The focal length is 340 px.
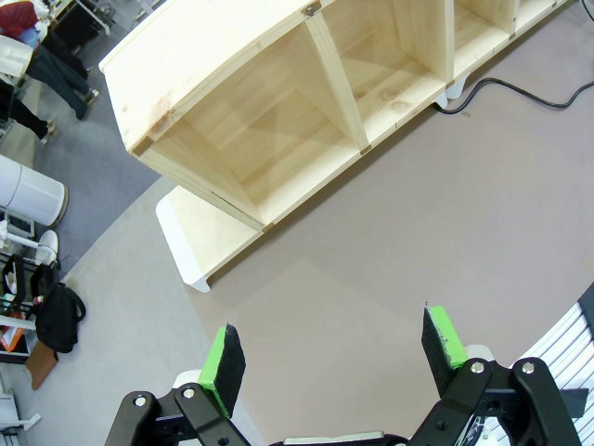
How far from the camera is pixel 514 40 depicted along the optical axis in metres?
0.512

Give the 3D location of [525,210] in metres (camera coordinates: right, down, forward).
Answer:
(0.359, -0.028, 0.443)

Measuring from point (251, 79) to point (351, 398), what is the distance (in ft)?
1.703

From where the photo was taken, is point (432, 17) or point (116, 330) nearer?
point (432, 17)

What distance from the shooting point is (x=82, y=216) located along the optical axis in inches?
80.25

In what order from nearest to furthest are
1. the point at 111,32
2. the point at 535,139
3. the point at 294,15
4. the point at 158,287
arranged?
the point at 294,15 → the point at 535,139 → the point at 158,287 → the point at 111,32

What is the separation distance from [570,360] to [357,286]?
70.6cm

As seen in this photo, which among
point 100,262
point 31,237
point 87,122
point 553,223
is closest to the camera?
point 553,223

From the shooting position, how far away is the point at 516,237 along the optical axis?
1.443 feet

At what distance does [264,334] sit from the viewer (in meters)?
0.540

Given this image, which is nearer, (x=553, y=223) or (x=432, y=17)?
(x=432, y=17)

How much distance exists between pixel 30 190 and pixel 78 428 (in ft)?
5.519

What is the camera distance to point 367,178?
0.549 metres

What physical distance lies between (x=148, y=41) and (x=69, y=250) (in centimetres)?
226.6

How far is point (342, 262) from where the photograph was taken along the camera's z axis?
527mm

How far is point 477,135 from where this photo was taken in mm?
500

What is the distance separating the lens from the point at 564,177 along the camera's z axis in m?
0.427

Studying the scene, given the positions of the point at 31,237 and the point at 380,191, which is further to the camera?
the point at 31,237

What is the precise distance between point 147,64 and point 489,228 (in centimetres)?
50.7

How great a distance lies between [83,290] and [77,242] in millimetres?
369

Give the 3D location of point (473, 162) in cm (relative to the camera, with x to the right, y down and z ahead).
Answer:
(28.9, -10.8, 49.2)

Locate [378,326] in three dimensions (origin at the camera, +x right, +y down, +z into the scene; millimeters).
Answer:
(122, 148, 482)

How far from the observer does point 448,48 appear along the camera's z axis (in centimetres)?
40.1
